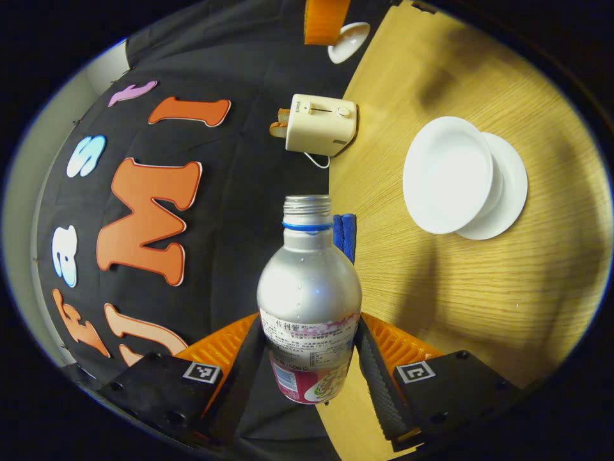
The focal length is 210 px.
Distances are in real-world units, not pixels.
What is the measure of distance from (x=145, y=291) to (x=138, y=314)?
103 mm

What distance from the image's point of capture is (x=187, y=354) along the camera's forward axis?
7.8 centimetres

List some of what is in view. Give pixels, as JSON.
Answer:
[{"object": "uncapped water bottle", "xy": [309, 301]}]

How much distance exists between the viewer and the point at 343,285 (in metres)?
0.109

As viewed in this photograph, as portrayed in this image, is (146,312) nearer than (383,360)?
No

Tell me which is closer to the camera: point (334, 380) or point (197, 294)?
point (334, 380)

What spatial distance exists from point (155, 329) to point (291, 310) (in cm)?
66.1

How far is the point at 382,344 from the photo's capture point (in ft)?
0.325

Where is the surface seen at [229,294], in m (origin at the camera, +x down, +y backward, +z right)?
(0.213, -0.550, -0.228)

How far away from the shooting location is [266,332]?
0.118 metres

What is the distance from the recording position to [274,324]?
10.8 cm

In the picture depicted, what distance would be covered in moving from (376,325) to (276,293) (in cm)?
7.5

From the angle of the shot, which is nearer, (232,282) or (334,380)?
(334,380)

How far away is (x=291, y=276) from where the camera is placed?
0.108 metres

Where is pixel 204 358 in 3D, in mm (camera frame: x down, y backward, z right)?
(77, -79, -54)

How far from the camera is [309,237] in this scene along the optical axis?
0.111m

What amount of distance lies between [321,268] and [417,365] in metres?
0.078

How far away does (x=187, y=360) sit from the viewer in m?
0.066
